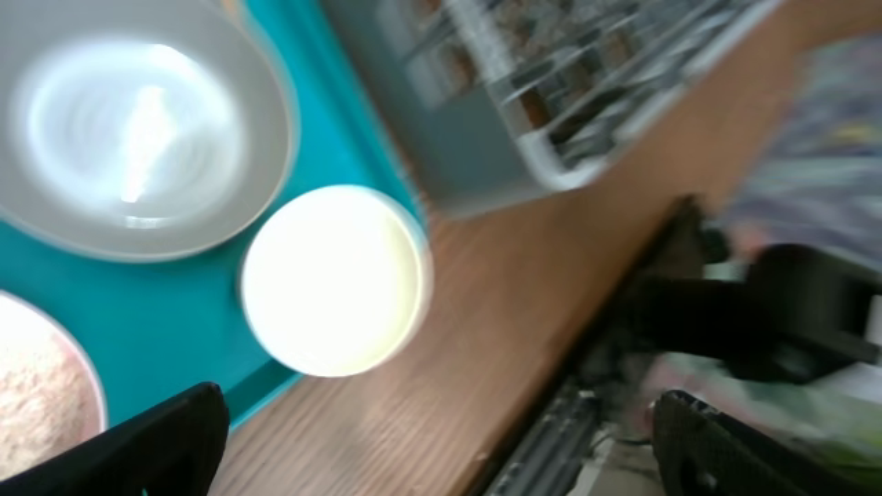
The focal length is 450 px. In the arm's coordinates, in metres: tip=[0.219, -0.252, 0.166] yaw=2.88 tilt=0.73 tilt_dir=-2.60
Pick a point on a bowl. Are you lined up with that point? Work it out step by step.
Bowl: pixel (335, 281)
Where the gripper would land if lowered straight down: (311, 343)
Offset right in the image ≈ 0.009 m
Offset up in the image ≈ 0.024 m
Image right, in the arm's axes = (cos(yaw), sin(yaw)) = (cos(2.88), sin(2.88)) = (-0.966, 0.259)
Image up, in the arm's axes = (-sin(yaw), cos(yaw)) = (-0.259, -0.966)
Move = offset right * image right + offset up * image up = 0.009 * (-0.966, 0.259) + 0.024 * (-0.259, -0.966) = (-0.015, -0.021) m
Goal = tip + move = (0.219, -0.252) + (-0.015, -0.021) = (0.204, -0.273) m
Distance to move = sqrt((-0.015)^2 + (-0.021)^2) = 0.026 m
Lined up (within 0.02 m)? 0.026 >= 0.02, so no
